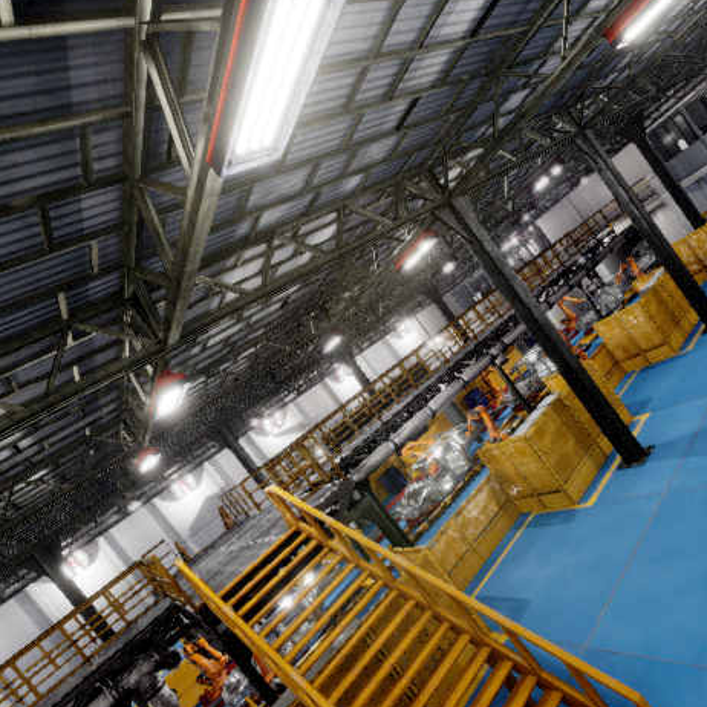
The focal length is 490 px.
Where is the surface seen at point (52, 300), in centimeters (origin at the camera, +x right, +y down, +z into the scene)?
(-404, -68, 721)

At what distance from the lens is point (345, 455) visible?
1572 centimetres

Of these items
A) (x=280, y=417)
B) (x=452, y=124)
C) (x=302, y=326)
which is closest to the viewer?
(x=452, y=124)

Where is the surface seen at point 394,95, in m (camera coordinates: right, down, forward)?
(0.71, -4.17, 8.22)

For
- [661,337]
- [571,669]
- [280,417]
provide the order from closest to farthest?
[571,669] < [661,337] < [280,417]

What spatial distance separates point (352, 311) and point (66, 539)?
25.8 meters

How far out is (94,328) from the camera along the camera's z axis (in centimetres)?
786

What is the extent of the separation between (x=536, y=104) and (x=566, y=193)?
1374 inches

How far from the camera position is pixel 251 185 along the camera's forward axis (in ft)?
25.3

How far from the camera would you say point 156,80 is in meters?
4.44

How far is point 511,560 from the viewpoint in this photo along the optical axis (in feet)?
37.7

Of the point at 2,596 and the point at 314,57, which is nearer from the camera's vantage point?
the point at 314,57

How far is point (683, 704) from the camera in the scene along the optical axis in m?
5.58

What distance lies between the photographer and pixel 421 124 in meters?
9.84

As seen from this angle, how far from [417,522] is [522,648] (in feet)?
38.7

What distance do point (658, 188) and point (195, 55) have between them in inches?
1051

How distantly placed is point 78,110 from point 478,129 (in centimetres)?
1044

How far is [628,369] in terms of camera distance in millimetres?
17562

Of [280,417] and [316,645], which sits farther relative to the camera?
[280,417]

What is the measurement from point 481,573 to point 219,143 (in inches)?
463

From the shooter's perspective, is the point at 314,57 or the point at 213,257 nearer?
the point at 314,57

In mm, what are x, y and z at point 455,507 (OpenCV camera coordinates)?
(3831, 5733, 17524)

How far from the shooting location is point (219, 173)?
390cm
